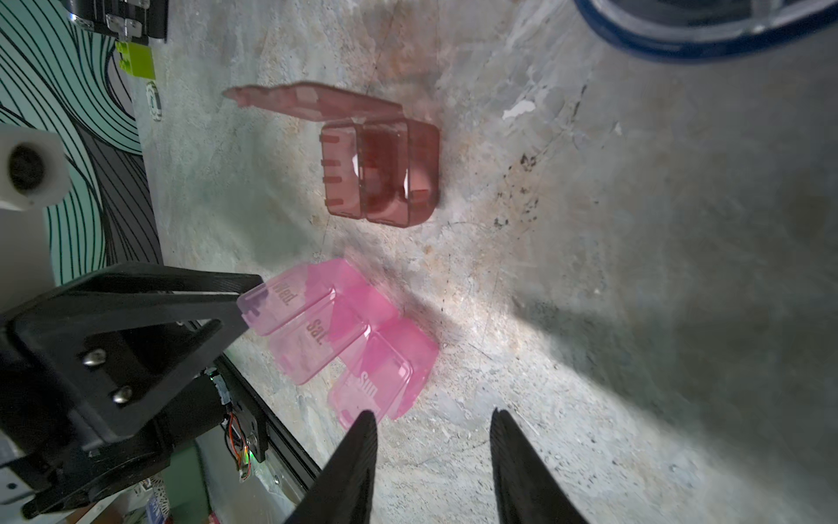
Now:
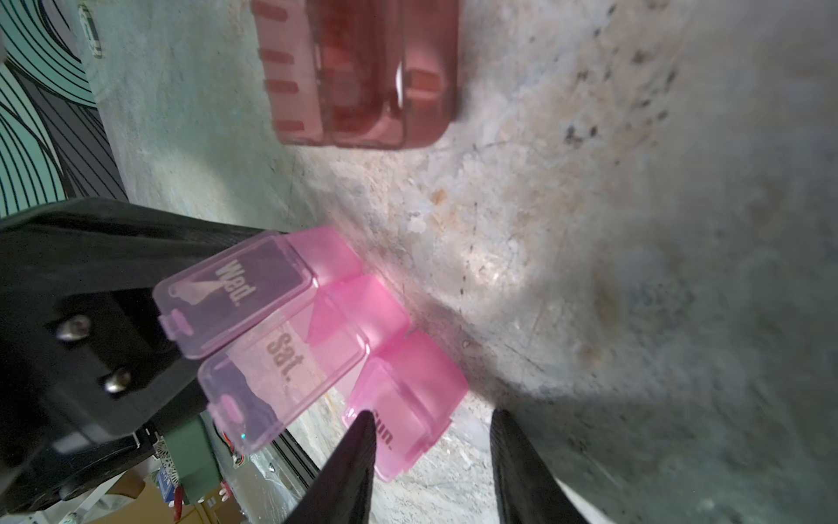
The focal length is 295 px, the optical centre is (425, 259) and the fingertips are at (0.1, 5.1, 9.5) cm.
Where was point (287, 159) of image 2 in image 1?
[323, 217]
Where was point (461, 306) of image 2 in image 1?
[442, 319]
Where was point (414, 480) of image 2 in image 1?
[408, 462]
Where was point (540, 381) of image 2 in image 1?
[490, 366]
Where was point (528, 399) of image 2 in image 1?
[483, 379]
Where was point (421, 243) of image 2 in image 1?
[416, 278]
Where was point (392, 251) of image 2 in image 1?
[397, 282]
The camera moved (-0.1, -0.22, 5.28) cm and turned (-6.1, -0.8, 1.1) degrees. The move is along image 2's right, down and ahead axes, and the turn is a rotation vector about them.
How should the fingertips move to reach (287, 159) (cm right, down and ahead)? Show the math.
In image 1: (323, 217)
Lens distortion: small
With the camera's turn undone = (323, 217) rotated by (6.1, 0.8, -1.1) degrees = (324, 187)
Disparity in x = 324 - 287 = 37 px
Pixels from centre = 324 - 425 = -101 px
Depth = (focal length * move right - pixels from centre * move ahead) / disparity = (295 * (-0.1) - (-101) * 5.28) / 37 = (-29.5 - (-533.28)) / 37 = 503.78 / 37 = 13.6 cm
Right of the camera ~ -6.4 cm
Down from the camera ~ -4.3 cm
From the fingertips = (right, down, depth) - fingertips = (-6.4, -4.3, 13.6) - (0.1, 5.1, 9.5) = (-6.5, -9.4, 4.1) cm
Would closing now pinch that exact spot? no
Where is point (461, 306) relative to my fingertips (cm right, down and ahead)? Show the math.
In image 1: (442, 319)
Lens distortion: small, but non-square pixels can throw off triangulation
Depth by eye ~ 9.3 cm
Right of the camera = (x - centre x) * depth / focal length = (461 - 425) * 9.3 / 295 = 1.1 cm
Down from the camera = (y - centre y) * depth / focal length = (306 - 259) * 9.3 / 295 = 1.5 cm
From the fingertips = (right, down, depth) - fingertips = (1.1, 1.5, 9.3) - (0.1, 5.1, 9.5) = (1.0, -3.6, -0.2) cm
Would closing now pinch that exact spot? no
